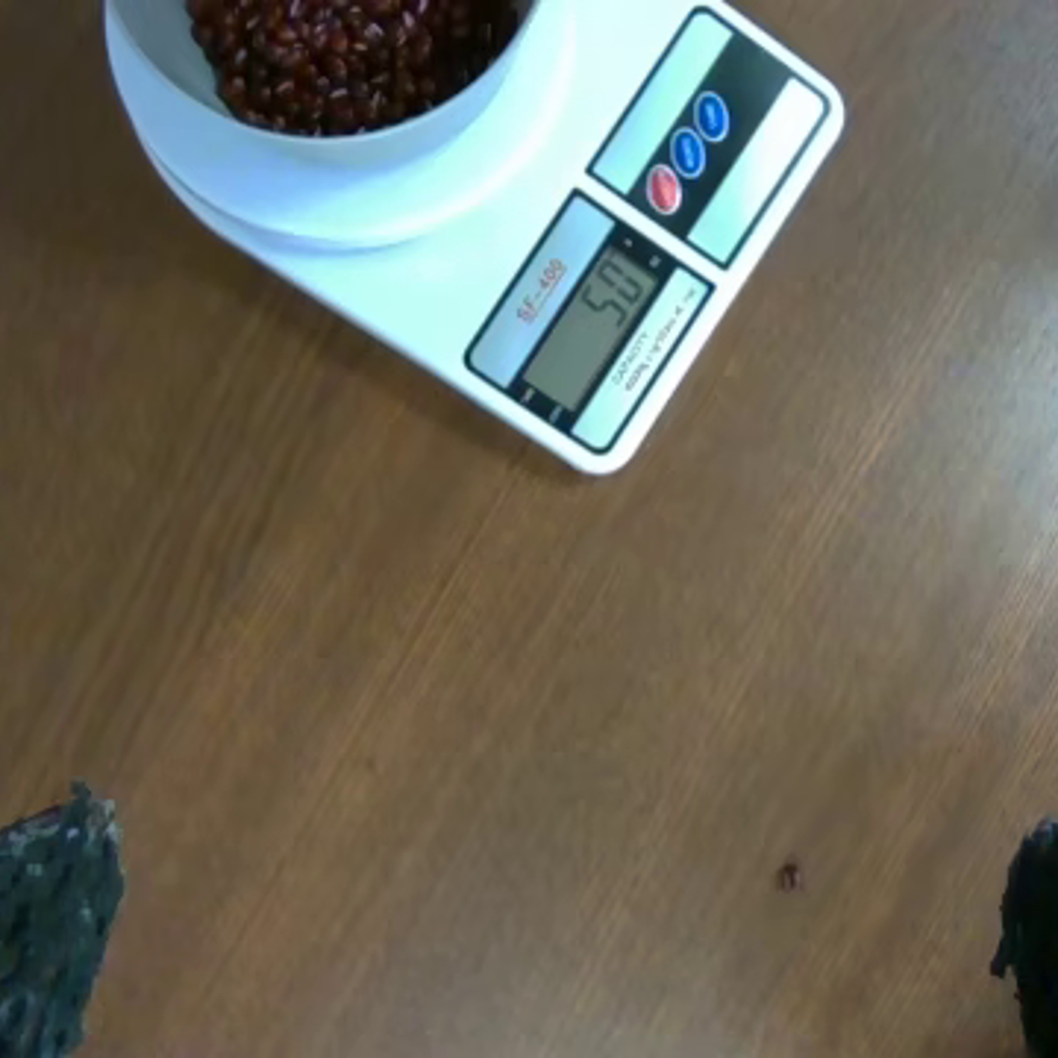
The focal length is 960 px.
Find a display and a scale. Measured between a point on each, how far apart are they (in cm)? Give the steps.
Display: at (618, 283), depth ~ 30.9 cm
Scale: at (539, 254), depth ~ 30.5 cm
Offset across the image ~ 2.7 cm
Depth offset = 30.9 - 30.5 = 0.4 cm
Straight-line distance = sqrt(offset across the image**2 + depth offset**2) = sqrt(2.7**2 + 0.4**2) = 2.7 cm
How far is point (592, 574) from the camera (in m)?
0.323
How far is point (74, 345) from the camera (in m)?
0.323
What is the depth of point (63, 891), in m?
0.085
